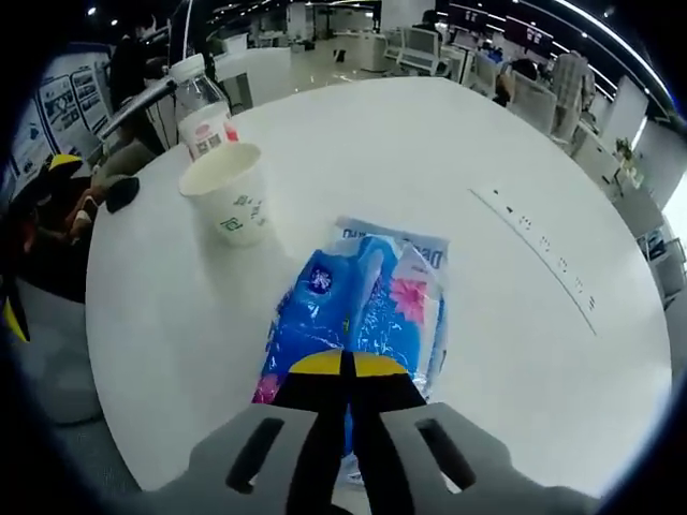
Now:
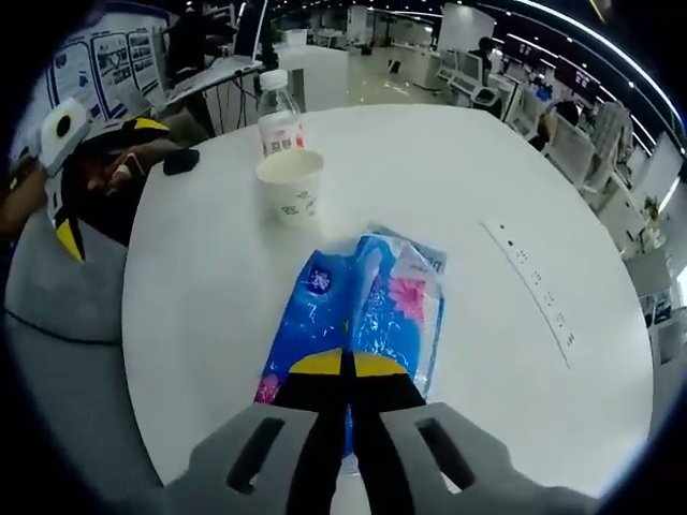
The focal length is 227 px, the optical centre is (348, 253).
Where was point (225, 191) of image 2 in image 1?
[166, 217]
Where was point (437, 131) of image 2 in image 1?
[396, 102]
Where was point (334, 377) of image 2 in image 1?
on the gripper
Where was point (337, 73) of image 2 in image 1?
[281, 71]
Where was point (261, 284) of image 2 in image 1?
[217, 327]
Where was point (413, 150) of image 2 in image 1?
[374, 125]
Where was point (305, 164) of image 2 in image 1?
[236, 160]
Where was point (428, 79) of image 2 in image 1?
[376, 62]
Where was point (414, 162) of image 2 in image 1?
[378, 137]
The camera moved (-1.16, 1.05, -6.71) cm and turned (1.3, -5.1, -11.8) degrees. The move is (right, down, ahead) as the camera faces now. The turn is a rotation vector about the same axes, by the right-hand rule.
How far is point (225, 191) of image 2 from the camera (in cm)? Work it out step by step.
Match in image 1: (166, 217)
Lens distortion: too large to triangulate
Estimated depth ≈ 32.7 cm
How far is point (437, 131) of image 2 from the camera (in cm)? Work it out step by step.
Match in image 1: (396, 102)
Lens distortion: too large to triangulate
Estimated depth ≈ 48.2 cm
